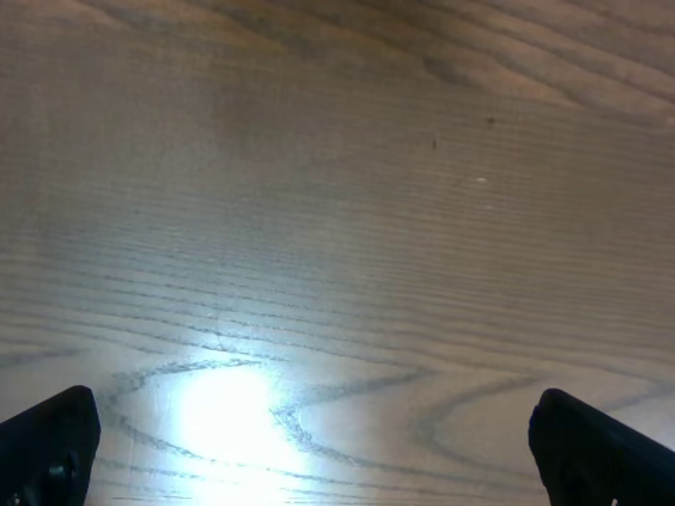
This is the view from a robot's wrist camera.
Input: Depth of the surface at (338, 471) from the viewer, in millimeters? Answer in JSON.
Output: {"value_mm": 305}
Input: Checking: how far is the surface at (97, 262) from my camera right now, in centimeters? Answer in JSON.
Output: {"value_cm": 25}
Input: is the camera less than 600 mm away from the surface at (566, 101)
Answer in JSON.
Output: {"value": true}
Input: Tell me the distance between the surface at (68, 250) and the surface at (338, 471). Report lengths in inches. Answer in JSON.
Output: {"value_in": 9}
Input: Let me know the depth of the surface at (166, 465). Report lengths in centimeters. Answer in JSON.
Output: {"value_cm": 28}
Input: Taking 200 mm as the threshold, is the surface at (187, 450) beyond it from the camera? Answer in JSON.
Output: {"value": true}
